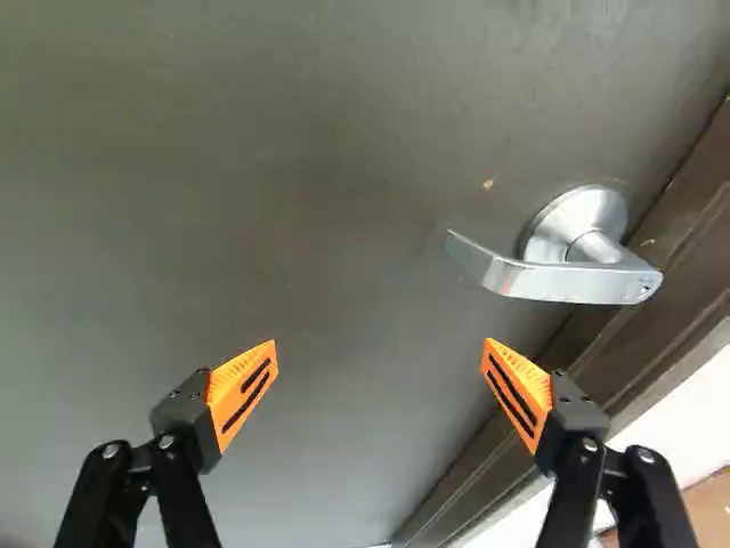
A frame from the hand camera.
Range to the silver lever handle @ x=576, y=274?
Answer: 16.0 centimetres
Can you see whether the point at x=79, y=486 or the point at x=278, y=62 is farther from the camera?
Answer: the point at x=278, y=62
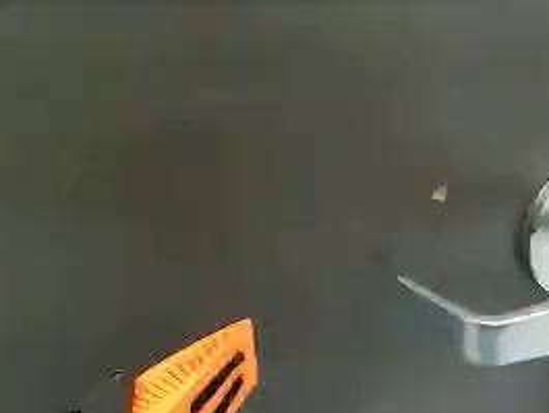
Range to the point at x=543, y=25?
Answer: 19.4 centimetres
